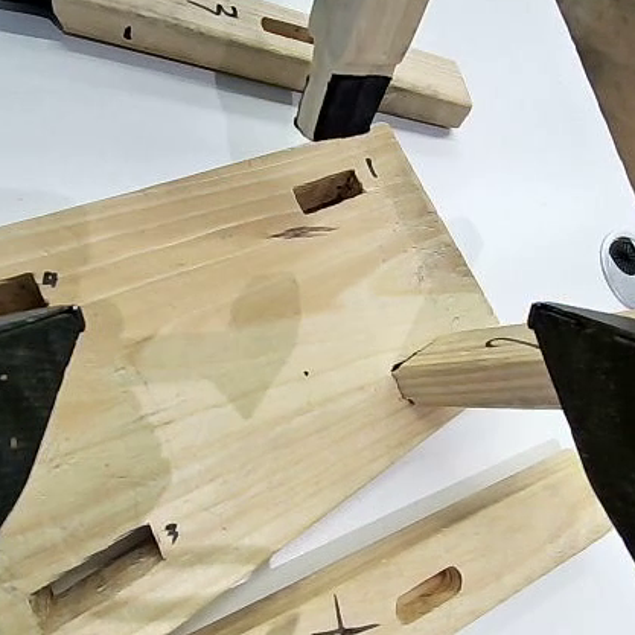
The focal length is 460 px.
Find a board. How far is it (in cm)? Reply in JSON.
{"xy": [253, 296], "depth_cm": 17.6}
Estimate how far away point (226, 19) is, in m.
0.219
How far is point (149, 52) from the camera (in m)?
0.219
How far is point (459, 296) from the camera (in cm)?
21.3
